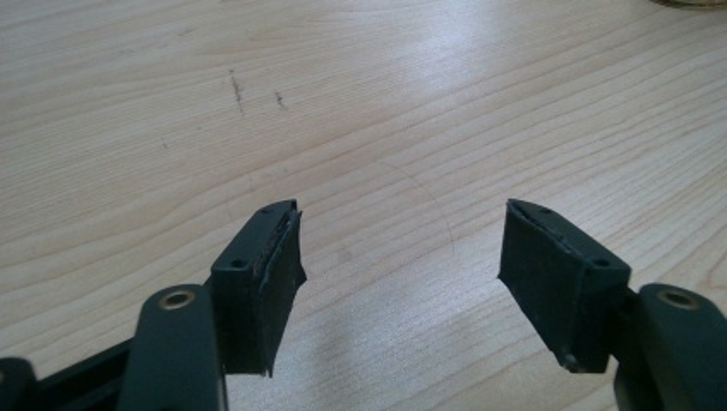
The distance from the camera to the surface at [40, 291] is 15.0 cm.
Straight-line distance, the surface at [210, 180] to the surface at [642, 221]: 18.8 cm.
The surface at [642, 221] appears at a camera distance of 15.0 cm.
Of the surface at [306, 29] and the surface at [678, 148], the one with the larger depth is the surface at [306, 29].
